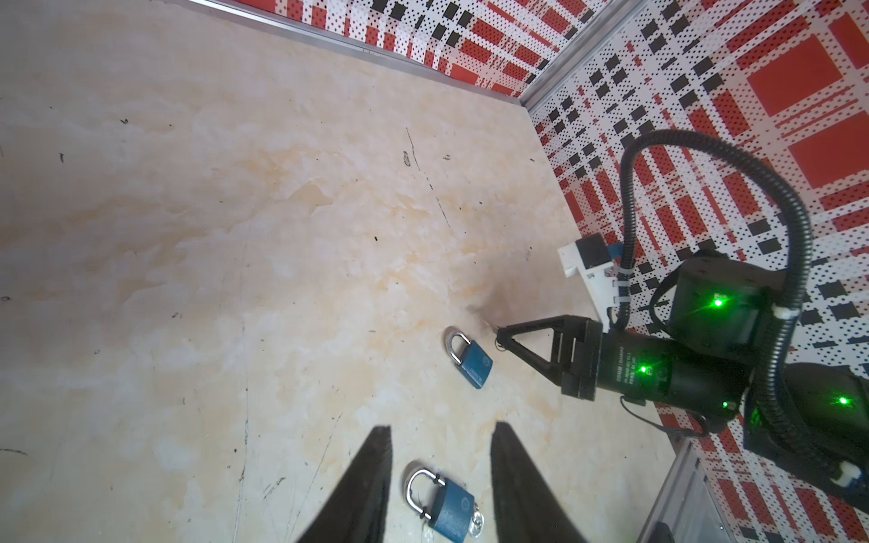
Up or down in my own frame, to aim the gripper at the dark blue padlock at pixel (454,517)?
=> Down.
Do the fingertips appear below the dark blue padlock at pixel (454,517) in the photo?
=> No.
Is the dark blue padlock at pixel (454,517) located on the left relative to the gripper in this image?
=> No.
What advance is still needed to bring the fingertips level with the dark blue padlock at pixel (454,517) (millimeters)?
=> About 88 millimeters.
